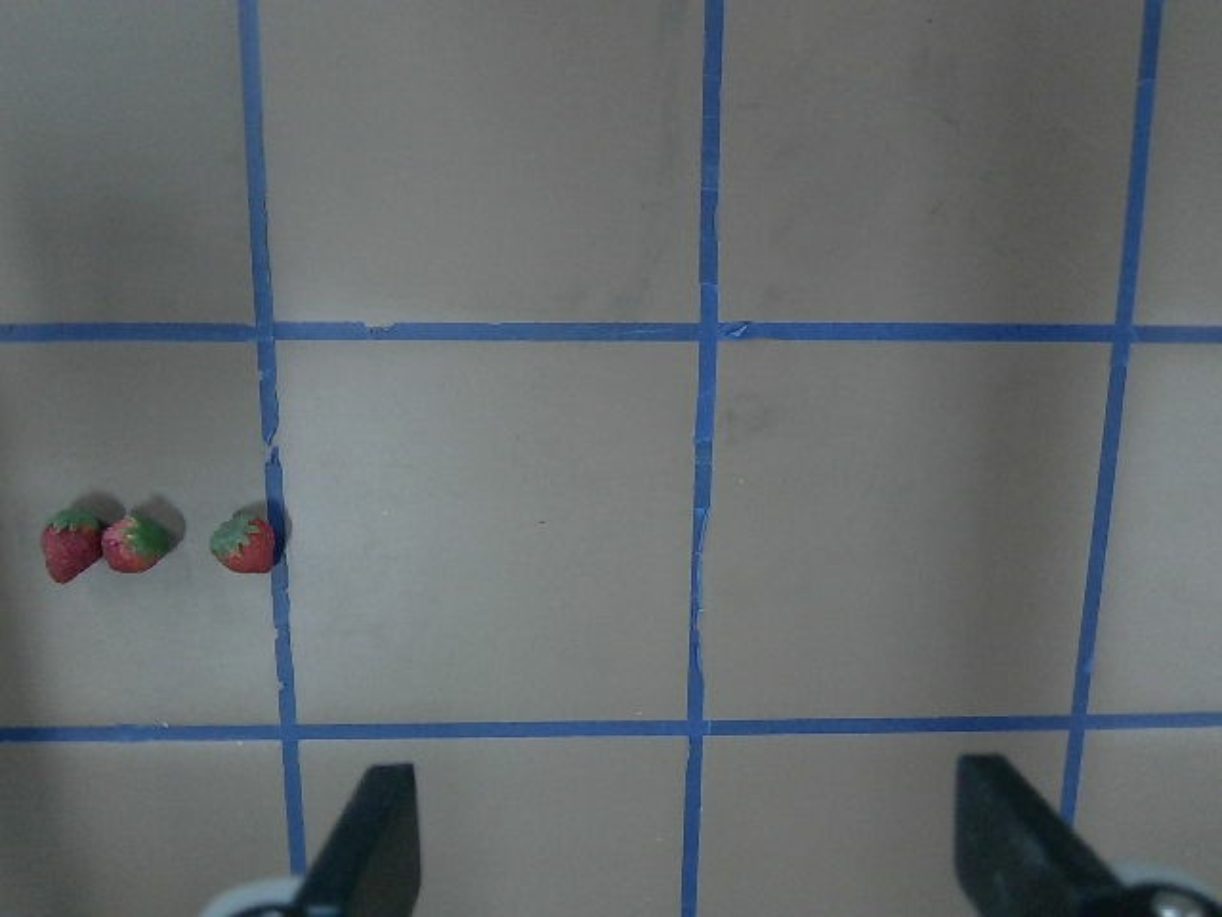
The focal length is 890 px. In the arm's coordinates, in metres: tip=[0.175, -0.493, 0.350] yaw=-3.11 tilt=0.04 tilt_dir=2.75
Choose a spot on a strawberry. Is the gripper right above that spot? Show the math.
Strawberry: pixel (73, 533)
Where the gripper would land: (618, 488)
Offset right in the image ≈ -0.296 m
Offset up in the image ≈ -0.013 m
Image right, in the arm's axes = (cos(yaw), sin(yaw)) = (cos(-3.11), sin(-3.11)) = (-1.000, -0.032)
Image up, in the arm's axes = (-sin(yaw), cos(yaw)) = (0.032, -1.000)
Move = offset right × image right + offset up × image up = -0.296 × (-1.000, -0.032) + (-0.013) × (0.032, -1.000) = (0.296, 0.022) m
New position = tip + move = (0.175, -0.493) + (0.296, 0.022) = (0.471, -0.471) m
Distance to move = √(0.296² + 0.022²) = 0.297 m
Lined up (within 0.02 m)? 0.297 ≥ 0.02, so no
